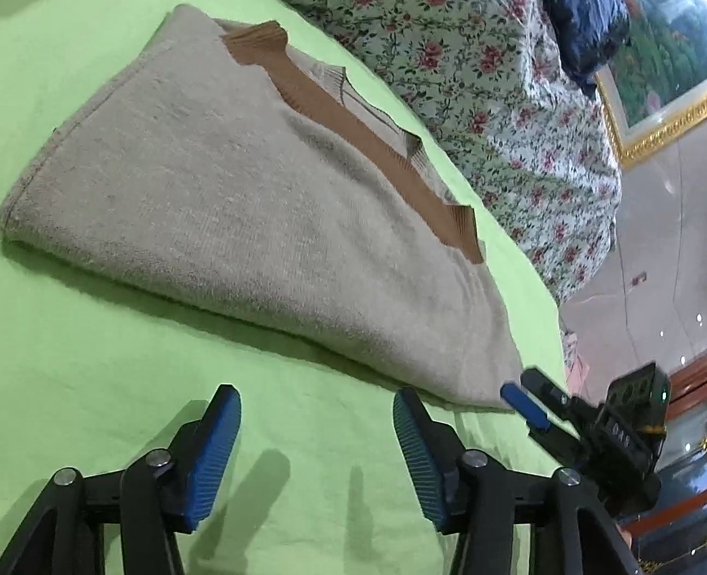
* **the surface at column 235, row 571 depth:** 9 centimeters
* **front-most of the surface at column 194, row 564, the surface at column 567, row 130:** the surface at column 194, row 564
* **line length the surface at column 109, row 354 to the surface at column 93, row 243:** 4 centimeters
